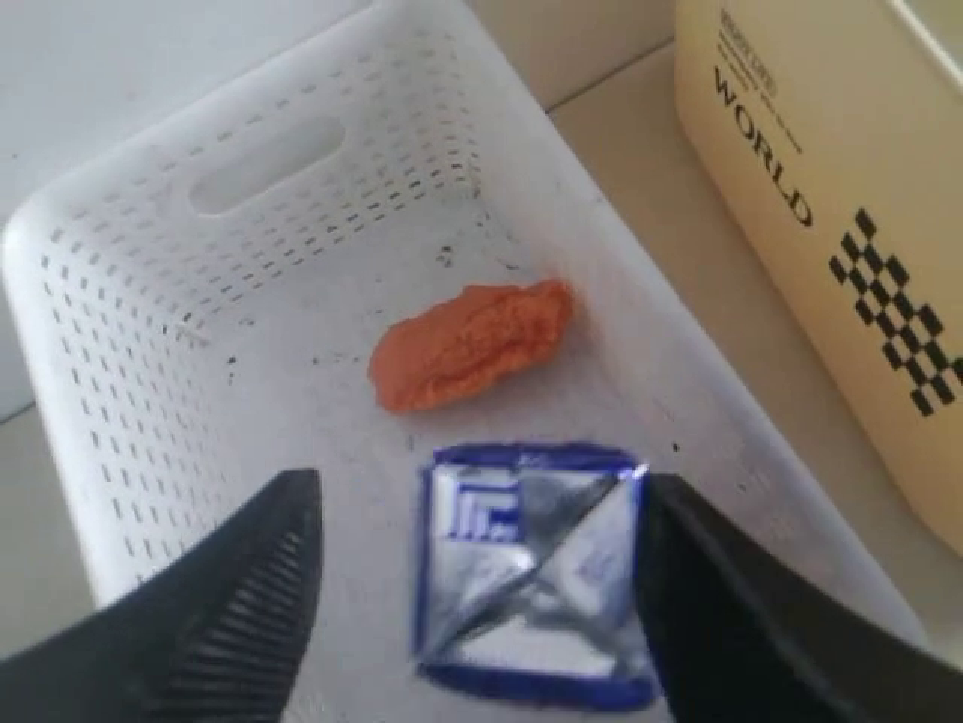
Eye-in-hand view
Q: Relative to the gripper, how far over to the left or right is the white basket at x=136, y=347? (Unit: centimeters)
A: left: 11.1
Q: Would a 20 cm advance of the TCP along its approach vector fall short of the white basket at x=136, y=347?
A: No
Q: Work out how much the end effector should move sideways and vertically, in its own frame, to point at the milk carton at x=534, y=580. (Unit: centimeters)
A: right: 0.9, down: 2.1
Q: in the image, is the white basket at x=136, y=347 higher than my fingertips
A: Yes
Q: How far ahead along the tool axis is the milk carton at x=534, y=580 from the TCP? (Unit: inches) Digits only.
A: 0.5
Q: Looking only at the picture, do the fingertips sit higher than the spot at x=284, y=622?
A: Yes
